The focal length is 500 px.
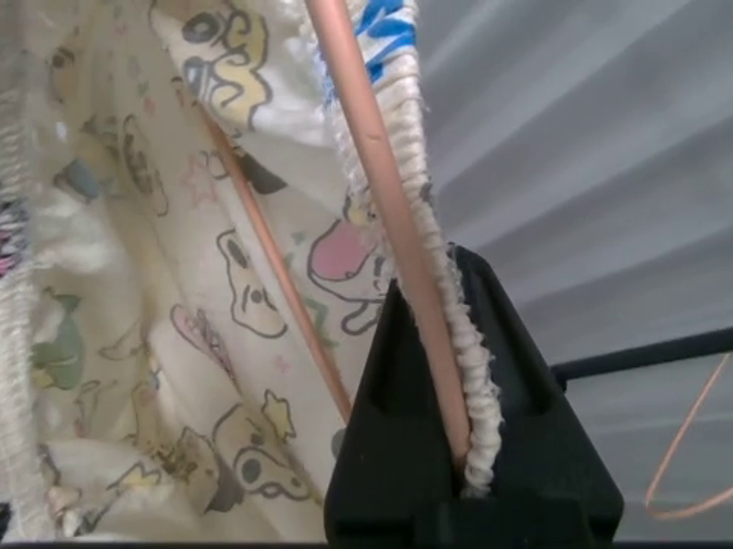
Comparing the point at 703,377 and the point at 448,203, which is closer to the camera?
the point at 703,377

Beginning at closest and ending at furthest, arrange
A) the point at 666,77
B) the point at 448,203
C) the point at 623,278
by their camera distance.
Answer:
the point at 666,77 < the point at 623,278 < the point at 448,203

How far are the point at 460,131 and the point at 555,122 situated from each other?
261mm

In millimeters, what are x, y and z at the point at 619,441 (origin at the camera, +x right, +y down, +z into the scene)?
(658, 435, 1235)

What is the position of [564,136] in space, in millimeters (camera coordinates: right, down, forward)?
(438, -307, 1063)

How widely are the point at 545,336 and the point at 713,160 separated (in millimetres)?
583

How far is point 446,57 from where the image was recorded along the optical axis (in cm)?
119.5

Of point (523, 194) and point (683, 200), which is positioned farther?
point (523, 194)

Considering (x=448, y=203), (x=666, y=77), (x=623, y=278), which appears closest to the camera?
(x=666, y=77)

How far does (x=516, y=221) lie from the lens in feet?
3.969

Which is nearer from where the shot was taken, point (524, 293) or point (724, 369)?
point (724, 369)

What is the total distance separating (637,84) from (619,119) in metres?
0.073

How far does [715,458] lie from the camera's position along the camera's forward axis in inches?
42.02

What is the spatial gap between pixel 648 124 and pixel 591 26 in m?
0.225

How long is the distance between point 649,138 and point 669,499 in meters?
0.907

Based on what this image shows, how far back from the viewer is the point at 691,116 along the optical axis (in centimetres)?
87.4

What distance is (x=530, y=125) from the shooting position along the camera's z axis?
1102mm

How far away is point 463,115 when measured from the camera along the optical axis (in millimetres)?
1236

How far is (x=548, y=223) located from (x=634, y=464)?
0.673m

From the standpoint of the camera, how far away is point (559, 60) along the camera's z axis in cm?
101.4

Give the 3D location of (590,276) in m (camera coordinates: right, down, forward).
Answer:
(0.526, 0.005, 1.126)

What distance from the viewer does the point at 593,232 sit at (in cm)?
108.5

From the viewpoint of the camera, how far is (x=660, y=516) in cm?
121.9
